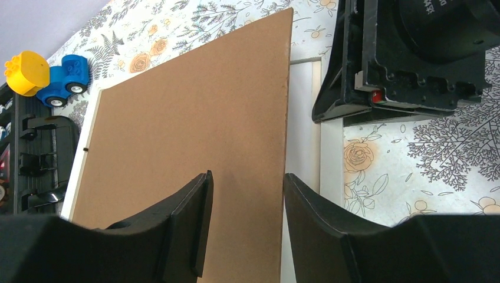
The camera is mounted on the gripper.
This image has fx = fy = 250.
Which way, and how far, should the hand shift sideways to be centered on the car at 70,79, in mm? left 277 mm
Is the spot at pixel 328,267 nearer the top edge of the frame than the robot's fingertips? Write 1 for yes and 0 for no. 0
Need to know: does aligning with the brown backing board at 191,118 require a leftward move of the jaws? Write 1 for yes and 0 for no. 1
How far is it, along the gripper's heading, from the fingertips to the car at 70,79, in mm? 243 mm
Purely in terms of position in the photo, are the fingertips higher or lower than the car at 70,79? lower
